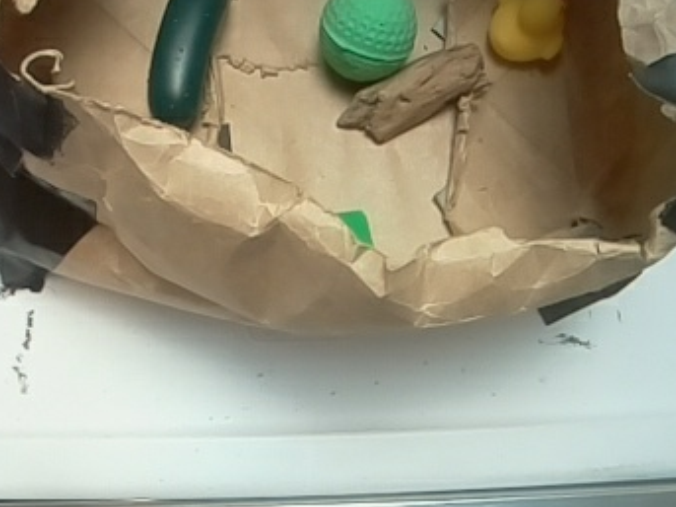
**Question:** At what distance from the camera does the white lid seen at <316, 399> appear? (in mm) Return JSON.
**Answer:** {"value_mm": 278}

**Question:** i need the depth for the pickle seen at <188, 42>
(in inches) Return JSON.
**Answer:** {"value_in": 11.0}

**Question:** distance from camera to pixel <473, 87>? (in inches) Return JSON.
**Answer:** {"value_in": 12.1}

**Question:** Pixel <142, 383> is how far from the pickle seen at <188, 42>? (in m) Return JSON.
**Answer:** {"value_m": 0.146}

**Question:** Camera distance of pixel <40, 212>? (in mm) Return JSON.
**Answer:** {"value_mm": 209}

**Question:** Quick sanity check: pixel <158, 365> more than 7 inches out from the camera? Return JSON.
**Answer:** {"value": true}

